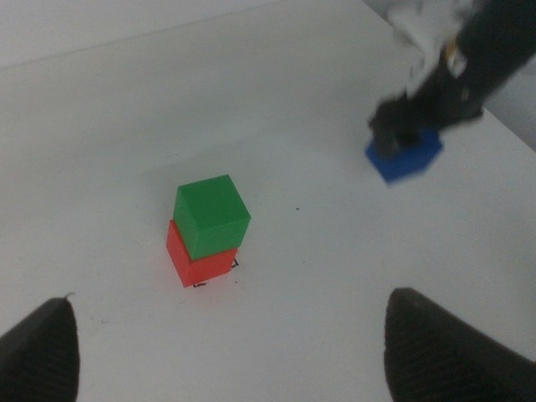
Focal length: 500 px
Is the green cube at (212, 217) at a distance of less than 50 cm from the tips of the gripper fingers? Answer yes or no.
Yes.
